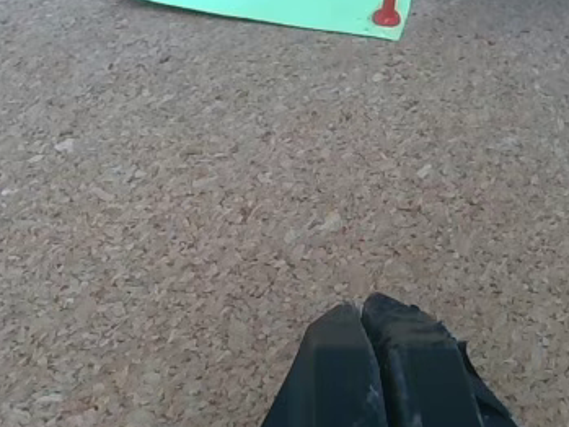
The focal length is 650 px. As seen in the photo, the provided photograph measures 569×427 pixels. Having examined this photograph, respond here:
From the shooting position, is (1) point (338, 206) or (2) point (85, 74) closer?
(1) point (338, 206)

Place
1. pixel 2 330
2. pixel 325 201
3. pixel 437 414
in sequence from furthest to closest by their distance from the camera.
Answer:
pixel 325 201 > pixel 2 330 > pixel 437 414

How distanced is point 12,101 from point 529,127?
0.385ft

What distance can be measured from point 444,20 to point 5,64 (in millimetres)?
113

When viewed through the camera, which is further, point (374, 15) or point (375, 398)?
point (374, 15)

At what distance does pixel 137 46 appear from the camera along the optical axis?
0.550 ft

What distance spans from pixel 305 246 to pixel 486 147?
0.159ft

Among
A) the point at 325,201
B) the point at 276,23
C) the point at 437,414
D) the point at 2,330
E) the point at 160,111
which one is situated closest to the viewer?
the point at 437,414

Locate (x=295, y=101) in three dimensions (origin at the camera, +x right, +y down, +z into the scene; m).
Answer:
(0.003, -0.025, 0.150)

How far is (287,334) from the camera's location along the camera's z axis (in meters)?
0.104

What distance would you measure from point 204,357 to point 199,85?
0.075 meters

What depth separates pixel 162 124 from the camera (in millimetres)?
144

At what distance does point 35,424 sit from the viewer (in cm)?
9.4

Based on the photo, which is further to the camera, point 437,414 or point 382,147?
point 382,147

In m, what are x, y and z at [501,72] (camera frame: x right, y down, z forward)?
(0.053, -0.034, 0.158)

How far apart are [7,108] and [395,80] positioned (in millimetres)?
90

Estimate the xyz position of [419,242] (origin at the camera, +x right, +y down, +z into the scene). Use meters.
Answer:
(0.025, 0.005, 0.118)

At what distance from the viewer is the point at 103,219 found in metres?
0.124

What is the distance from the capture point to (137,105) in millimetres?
149

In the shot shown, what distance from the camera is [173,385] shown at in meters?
0.098

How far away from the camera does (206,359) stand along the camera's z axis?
101 mm

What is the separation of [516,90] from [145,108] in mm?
86

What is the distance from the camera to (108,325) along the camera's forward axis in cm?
10.7
